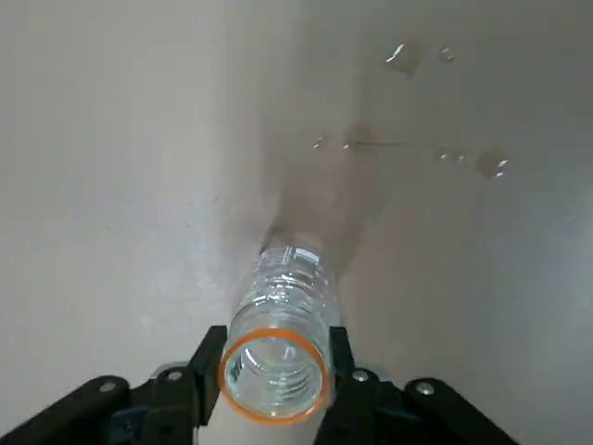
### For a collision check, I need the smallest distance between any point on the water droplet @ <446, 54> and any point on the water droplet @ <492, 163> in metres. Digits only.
0.055

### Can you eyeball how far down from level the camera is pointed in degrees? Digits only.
78

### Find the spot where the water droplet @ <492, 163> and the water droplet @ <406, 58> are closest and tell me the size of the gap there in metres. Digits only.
0.063

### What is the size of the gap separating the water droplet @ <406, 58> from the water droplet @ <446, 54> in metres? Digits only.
0.009

